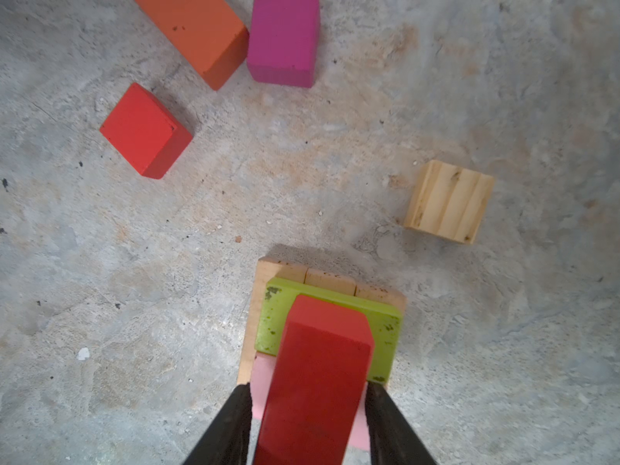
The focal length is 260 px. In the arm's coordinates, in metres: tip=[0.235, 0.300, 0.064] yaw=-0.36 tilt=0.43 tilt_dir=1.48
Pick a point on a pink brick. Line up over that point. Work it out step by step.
Pink brick: at (261, 383)
Spot straight below the gripper: (304, 400)
Error right in the image ~ -0.021 m
Error up in the image ~ -0.006 m (measured parallel to the ground, though from here the point appears above the landing spot)
Image right, in the arm's axes = (cos(yaw), sin(yaw)) = (cos(-0.36), sin(-0.36)) = (0.936, -0.352)
Image up, in the arm's axes = (-sin(yaw), cos(yaw)) = (0.352, 0.936)
Move = error right * image right + error up * image up = -0.021 * (0.936, -0.352) + (-0.006) * (0.352, 0.936) = (-0.022, 0.002) m
Goal = tip + move = (0.235, 0.300) + (-0.022, 0.002) = (0.213, 0.302) m
Length of the move = sqrt((-0.022)**2 + 0.002**2) = 0.022 m
Lined up to begin with (within 0.02 m)? 0.022 >= 0.02, so no
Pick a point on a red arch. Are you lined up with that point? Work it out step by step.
Red arch: at (319, 383)
Spot straight below the gripper: (304, 400)
Error right in the image ~ 0.006 m
Error up in the image ~ 0.012 m
Image right, in the arm's axes = (cos(yaw), sin(yaw)) = (cos(-0.36), sin(-0.36)) = (0.936, -0.352)
Image up, in the arm's axes = (-sin(yaw), cos(yaw)) = (0.352, 0.936)
Move = error right * image right + error up * image up = 0.006 * (0.936, -0.352) + 0.012 * (0.352, 0.936) = (0.010, 0.009) m
Goal = tip + move = (0.235, 0.300) + (0.010, 0.009) = (0.245, 0.309) m
Length of the move = sqrt(0.010**2 + 0.009**2) = 0.013 m
Lined up (within 0.02 m)? 0.013 < 0.02, so yes
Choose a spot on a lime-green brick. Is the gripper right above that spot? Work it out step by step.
Lime-green brick: at (275, 322)
Spot straight below the gripper: (304, 400)
Error right in the image ~ -0.015 m
Error up in the image ~ 0.020 m
Image right, in the arm's axes = (cos(yaw), sin(yaw)) = (cos(-0.36), sin(-0.36)) = (0.936, -0.352)
Image up, in the arm's axes = (-sin(yaw), cos(yaw)) = (0.352, 0.936)
Move = error right * image right + error up * image up = -0.015 * (0.936, -0.352) + 0.020 * (0.352, 0.936) = (-0.007, 0.024) m
Goal = tip + move = (0.235, 0.300) + (-0.007, 0.024) = (0.228, 0.324) m
Length of the move = sqrt((-0.007)**2 + 0.024**2) = 0.025 m
Lined up (within 0.02 m)? 0.025 >= 0.02, so no
